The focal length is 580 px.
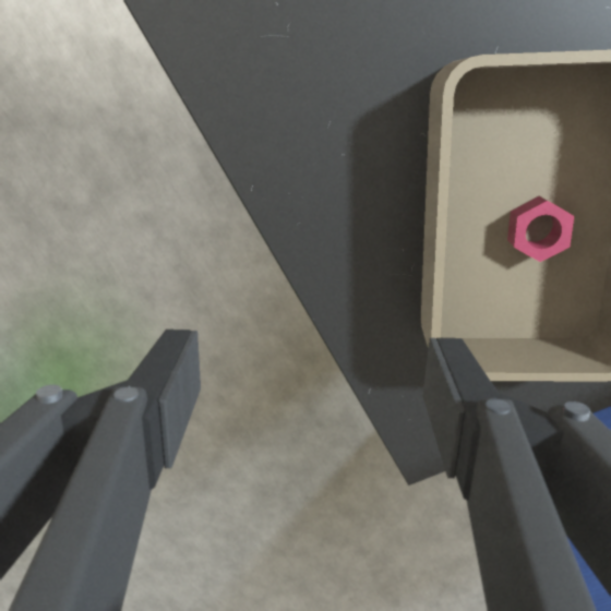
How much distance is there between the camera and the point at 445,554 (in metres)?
1.573

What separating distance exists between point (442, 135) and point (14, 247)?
49.30 inches

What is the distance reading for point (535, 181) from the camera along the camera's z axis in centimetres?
41.7

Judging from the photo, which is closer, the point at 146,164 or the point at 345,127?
the point at 345,127

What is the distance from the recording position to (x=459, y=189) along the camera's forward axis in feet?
1.387

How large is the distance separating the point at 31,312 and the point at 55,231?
222 millimetres

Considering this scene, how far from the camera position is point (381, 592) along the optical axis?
1.639m

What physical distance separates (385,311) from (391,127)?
142mm

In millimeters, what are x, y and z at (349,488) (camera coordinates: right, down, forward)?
(116, 480, 1519)

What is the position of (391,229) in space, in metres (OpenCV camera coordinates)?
(0.065, -0.058, 0.440)

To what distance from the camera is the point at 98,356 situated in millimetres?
1434

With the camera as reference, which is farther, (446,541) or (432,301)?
(446,541)

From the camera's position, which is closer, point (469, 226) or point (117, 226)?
point (469, 226)

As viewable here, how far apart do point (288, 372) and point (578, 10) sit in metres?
1.114

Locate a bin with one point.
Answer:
(500,172)

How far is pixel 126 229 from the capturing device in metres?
1.312

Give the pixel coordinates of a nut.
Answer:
(551,240)

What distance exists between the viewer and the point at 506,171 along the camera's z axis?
41.6 centimetres

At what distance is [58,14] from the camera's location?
3.810ft
